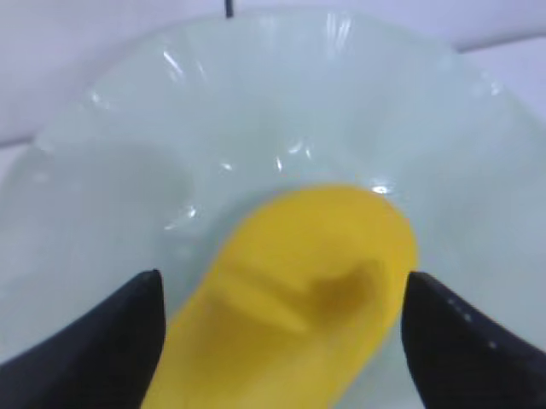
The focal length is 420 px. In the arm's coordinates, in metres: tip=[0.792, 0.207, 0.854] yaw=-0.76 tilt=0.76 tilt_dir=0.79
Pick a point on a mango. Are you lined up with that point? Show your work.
Mango: pixel (299, 290)
Going straight down, the gripper lands at: (279, 305)
Error right in the image ≈ 0.006 m
Error up in the image ≈ 0.005 m
Image right, in the arm's axes = (cos(yaw), sin(yaw)) = (cos(-0.76), sin(-0.76)) = (0.725, -0.689)
Image up, in the arm's axes = (-sin(yaw), cos(yaw)) = (0.689, 0.725)
Move = error right × image right + error up × image up = 0.006 × (0.725, -0.689) + 0.005 × (0.689, 0.725) = (0.008, -0.001) m
Goal = tip + move = (0.792, 0.207) + (0.008, -0.001) = (0.800, 0.206) m
Length of the move = √(0.008² + (-0.001)²) = 0.008 m
Lined up (within 0.02 m)? 0.008 < 0.02, so yes
